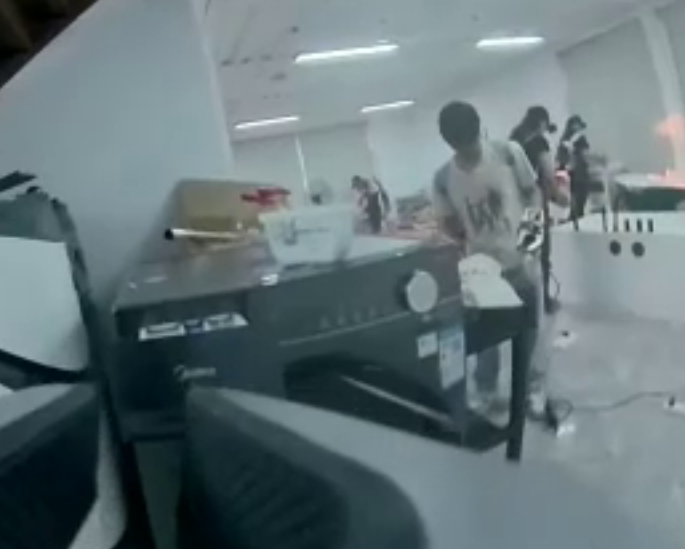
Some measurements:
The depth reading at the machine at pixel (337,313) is 0.656 metres.
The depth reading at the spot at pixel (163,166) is 1.792 metres.
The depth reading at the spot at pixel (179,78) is 1.773 metres.
